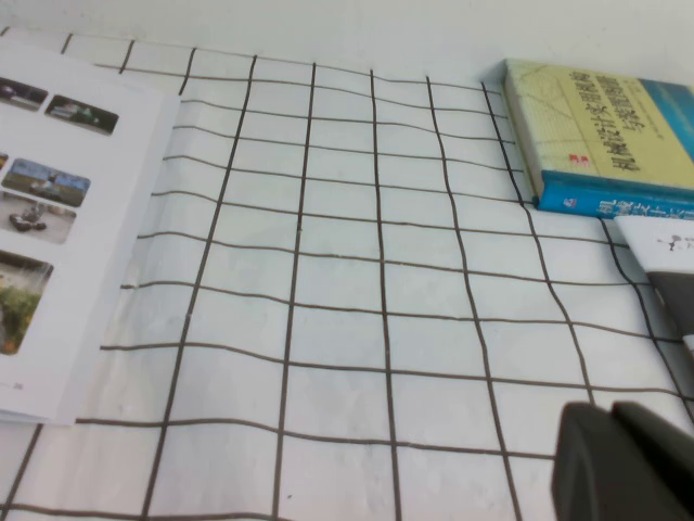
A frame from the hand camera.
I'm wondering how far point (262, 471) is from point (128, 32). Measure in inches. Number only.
16
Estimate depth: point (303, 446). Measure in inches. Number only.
11
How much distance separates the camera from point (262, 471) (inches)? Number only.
10
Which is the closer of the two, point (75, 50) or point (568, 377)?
point (568, 377)
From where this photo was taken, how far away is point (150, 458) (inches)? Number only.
10
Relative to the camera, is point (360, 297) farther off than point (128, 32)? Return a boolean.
False
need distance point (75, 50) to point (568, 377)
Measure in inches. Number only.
17
